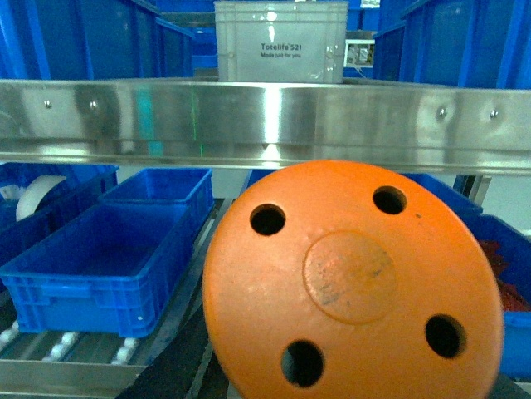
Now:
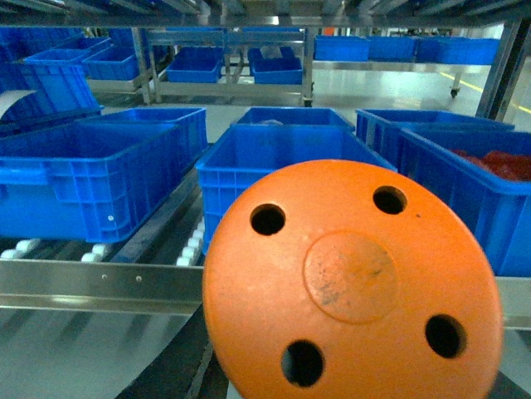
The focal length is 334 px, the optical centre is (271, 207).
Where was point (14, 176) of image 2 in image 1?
[64, 291]
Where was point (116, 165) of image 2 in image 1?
[145, 277]
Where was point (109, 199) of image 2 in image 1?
[139, 305]
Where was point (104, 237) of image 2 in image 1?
[135, 333]
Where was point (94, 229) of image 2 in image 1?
[127, 327]
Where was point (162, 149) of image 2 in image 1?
[177, 237]
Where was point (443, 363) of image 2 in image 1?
on the gripper
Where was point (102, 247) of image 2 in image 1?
[132, 340]
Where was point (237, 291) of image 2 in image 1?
moved
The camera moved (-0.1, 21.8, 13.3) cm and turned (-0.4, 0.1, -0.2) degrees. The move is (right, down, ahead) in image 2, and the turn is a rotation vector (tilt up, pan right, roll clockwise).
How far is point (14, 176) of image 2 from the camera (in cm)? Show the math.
In image 1: (64, 291)
Lens distortion: small
Corrected for the turn = (64, 291) rotated by (0.4, -0.1, 0.2) degrees = (63, 288)
Disparity in y = 288 - 176 = 112 px
Pixels from centre = 288 - 207 = 81 px
Depth = (focal length * move down - pixels from centre * move ahead) / disparity = (334 * 21.8 - 81 * 13.3) / 112 = (7281.2 - 1077.3) / 112 = 6203.9 / 112 = 55.4 cm
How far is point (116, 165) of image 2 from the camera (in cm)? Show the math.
In image 1: (145, 277)
Lens distortion: small
Corrected for the turn = (145, 277) rotated by (0.4, -0.1, 0.2) degrees = (144, 274)
Disparity in y = 274 - 165 = 109 px
Pixels from centre = 274 - 207 = 67 px
Depth = (focal length * move down - pixels from centre * move ahead) / disparity = (334 * 21.8 - 67 * 13.3) / 109 = (7281.2 - 891.1) / 109 = 6390.1 / 109 = 58.6 cm
